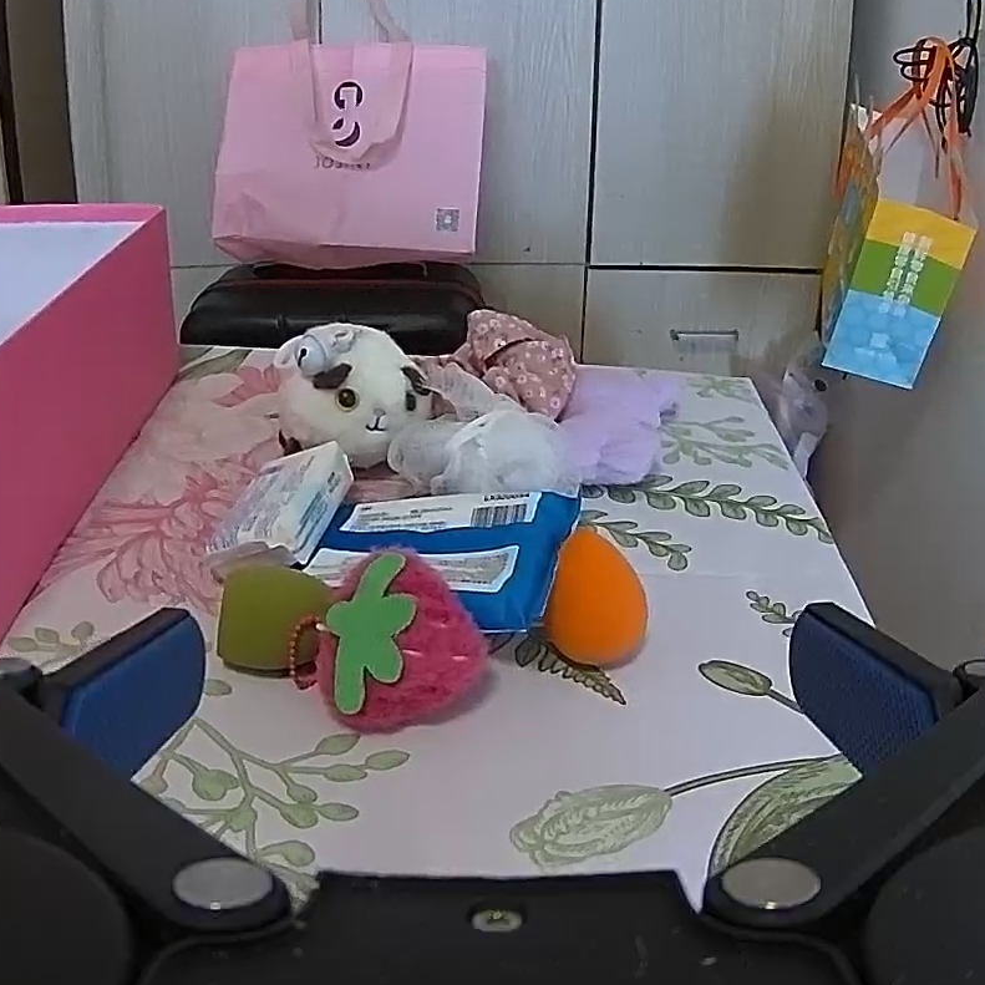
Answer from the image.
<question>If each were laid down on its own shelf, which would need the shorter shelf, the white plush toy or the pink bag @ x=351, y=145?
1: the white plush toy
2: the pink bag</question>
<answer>1: the white plush toy</answer>
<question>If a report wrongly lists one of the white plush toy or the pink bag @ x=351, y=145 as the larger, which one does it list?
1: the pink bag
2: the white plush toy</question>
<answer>2: the white plush toy</answer>
